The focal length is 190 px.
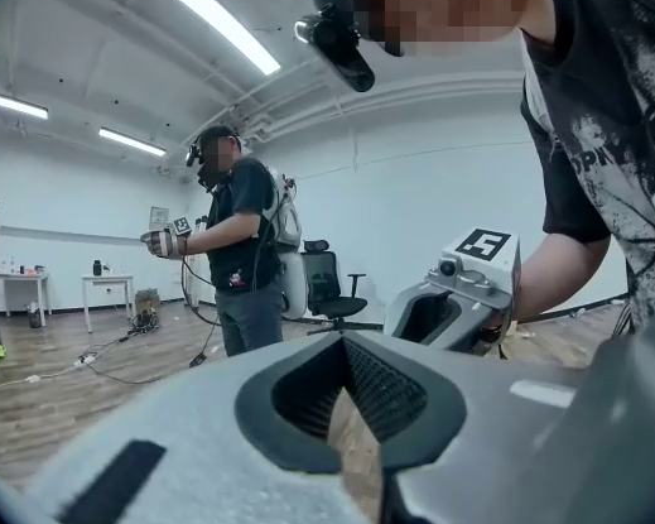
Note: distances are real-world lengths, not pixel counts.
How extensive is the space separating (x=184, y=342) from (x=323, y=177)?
9.667 ft

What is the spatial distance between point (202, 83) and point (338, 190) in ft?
8.671

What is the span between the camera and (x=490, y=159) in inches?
64.79

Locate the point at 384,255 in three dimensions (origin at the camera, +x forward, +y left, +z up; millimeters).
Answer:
(2335, -715, 73)

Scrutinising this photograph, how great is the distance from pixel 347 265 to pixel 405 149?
1748 mm

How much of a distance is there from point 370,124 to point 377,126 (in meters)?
0.134

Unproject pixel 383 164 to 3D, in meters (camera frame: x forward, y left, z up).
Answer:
(2.268, -0.738, 1.289)

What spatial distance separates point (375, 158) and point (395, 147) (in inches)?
12.45

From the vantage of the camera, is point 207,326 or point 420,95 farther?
point 207,326

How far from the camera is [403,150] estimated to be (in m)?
2.134

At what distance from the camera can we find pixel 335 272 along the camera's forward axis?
2.459 m

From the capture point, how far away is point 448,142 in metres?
1.857

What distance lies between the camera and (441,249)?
2029mm

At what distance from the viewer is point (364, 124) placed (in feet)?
7.714

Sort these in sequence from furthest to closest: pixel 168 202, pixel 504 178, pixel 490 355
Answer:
pixel 168 202
pixel 504 178
pixel 490 355

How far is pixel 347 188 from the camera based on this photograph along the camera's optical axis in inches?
98.73

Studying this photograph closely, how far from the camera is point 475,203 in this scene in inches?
70.87

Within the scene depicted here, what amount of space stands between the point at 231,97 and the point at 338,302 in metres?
3.563

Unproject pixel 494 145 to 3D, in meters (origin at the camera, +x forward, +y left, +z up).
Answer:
(1.594, -2.051, 1.383)

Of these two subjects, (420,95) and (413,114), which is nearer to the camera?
(420,95)

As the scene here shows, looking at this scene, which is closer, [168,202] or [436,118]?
[436,118]

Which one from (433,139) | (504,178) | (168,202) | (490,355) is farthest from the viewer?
(168,202)

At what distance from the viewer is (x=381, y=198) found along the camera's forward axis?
2.308 metres
